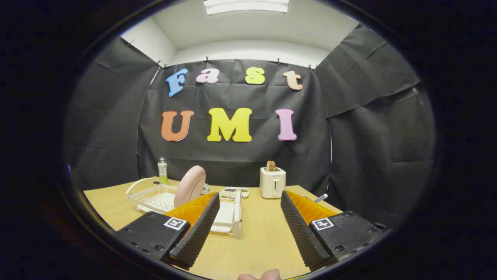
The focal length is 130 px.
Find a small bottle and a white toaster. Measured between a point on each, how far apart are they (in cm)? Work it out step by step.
Small bottle: pixel (162, 171), depth ≈ 60.1 cm
White toaster: pixel (272, 181), depth ≈ 59.6 cm
Offset across the image ≈ 64.8 cm
Depth offset = 60.1 − 59.6 = 0.5 cm
Straight-line distance = √(offset across the image² + depth offset²) = √(64.8² + 0.5²) = 64.8 cm
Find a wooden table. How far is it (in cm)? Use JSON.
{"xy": [256, 233], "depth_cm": 25.9}
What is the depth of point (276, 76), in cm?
109.2
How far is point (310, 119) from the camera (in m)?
1.028
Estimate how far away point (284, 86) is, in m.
1.068
